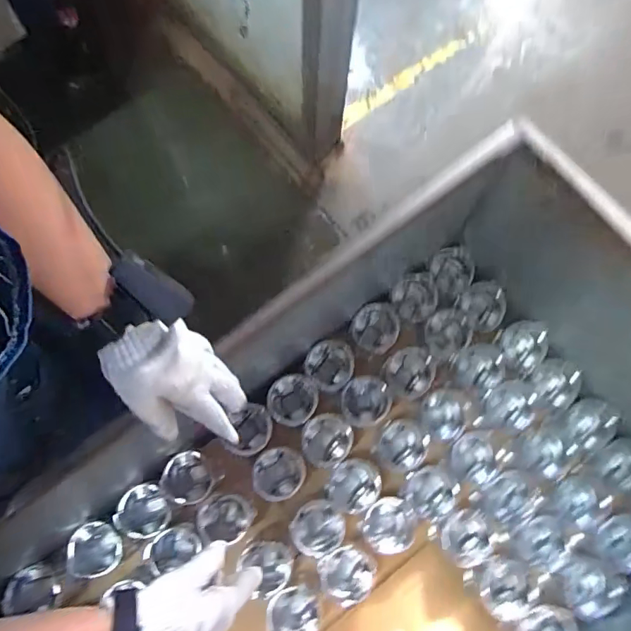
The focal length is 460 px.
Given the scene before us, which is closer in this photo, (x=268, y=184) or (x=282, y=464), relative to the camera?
(x=282, y=464)

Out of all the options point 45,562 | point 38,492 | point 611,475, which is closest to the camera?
point 38,492

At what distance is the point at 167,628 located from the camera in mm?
442

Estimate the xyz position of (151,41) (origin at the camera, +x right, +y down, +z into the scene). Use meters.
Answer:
(-0.514, -0.849, 1.477)

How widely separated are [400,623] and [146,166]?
4.826 ft

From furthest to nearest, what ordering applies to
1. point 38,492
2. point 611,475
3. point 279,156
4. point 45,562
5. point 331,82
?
point 279,156
point 331,82
point 611,475
point 45,562
point 38,492

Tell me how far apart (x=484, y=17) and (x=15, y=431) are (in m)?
1.791

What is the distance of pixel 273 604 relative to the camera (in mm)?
761

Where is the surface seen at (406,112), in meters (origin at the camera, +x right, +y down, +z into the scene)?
(0.288, -0.641, 1.507)

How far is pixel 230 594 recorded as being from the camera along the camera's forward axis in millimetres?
493

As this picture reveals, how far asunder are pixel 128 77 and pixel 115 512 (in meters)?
1.329

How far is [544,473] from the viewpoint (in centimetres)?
85.1

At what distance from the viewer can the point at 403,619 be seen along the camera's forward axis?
83.8 cm

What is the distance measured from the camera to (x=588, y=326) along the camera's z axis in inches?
32.99

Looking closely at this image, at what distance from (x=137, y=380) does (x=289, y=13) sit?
1199mm

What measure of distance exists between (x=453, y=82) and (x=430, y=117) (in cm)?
14.2

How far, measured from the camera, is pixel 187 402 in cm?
42.1

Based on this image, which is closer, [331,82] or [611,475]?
[611,475]

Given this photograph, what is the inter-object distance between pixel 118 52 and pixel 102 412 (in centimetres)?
136.2

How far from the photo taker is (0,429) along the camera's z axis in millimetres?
501

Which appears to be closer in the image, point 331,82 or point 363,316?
point 363,316

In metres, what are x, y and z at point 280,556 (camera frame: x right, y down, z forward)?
(-0.063, 0.432, 0.794)

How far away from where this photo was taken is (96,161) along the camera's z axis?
149.8 centimetres
